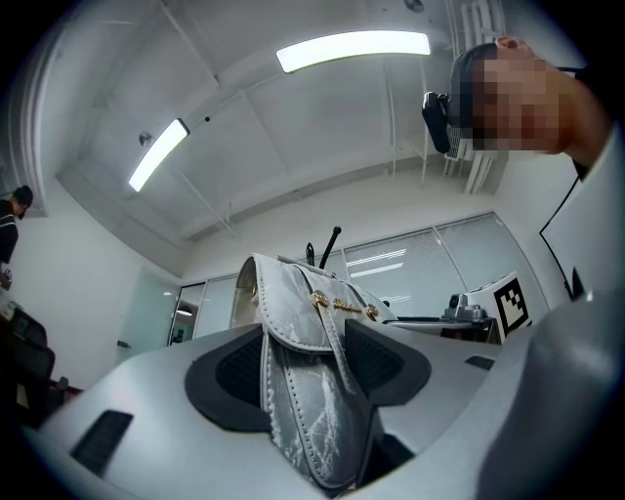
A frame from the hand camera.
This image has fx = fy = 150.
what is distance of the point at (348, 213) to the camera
Roughly 210 centimeters
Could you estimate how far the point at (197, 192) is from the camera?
Roughly 201 centimeters
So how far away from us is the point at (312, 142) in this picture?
Roughly 180 centimeters
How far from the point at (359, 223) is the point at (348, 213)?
Roughly 25 centimeters
